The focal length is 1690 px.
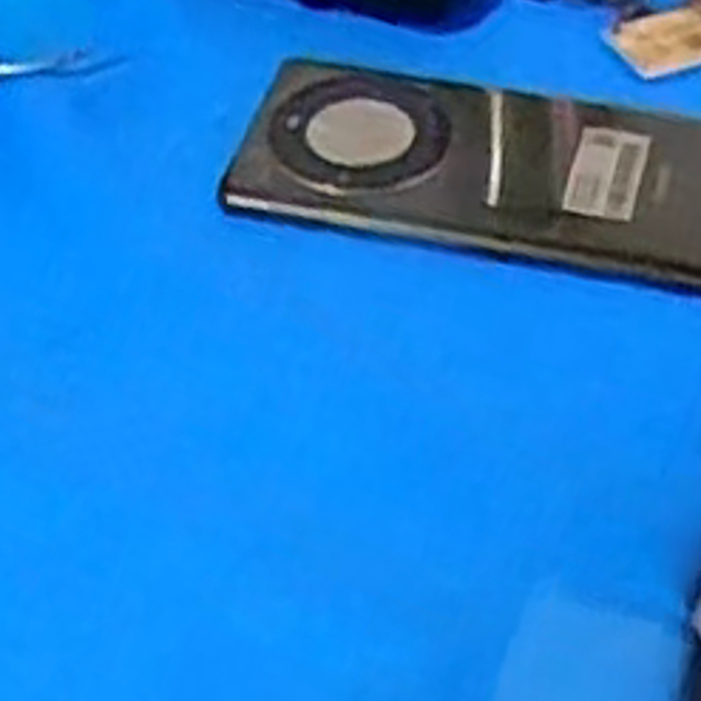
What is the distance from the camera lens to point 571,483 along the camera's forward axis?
43.2cm

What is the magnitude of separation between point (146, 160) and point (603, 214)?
0.143 m

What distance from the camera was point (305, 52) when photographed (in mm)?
556

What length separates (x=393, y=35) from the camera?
1.835 feet

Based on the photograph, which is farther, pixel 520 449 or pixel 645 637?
pixel 520 449

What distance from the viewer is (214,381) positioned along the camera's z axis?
1.508 feet

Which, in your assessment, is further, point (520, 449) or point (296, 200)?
point (296, 200)

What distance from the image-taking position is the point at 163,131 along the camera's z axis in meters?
0.532

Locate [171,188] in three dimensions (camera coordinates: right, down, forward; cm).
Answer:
(-5.5, -4.9, 51.5)

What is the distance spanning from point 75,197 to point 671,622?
0.227 meters

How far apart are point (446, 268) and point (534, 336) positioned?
35 mm

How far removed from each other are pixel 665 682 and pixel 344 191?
0.589 ft

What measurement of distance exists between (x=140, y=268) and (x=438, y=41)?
0.135m

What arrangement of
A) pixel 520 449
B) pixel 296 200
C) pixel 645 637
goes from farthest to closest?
pixel 296 200 → pixel 520 449 → pixel 645 637

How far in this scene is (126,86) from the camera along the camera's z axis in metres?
0.545

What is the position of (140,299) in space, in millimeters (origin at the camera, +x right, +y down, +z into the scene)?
(-60, -15, 484)

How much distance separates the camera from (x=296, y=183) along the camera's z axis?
0.500 metres

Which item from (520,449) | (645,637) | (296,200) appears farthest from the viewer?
(296,200)

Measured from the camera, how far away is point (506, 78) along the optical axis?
1.772 feet

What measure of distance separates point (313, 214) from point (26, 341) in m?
0.092

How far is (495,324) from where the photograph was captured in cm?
47.1

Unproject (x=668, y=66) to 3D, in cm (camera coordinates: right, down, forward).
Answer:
(10.4, -9.3, 55.1)
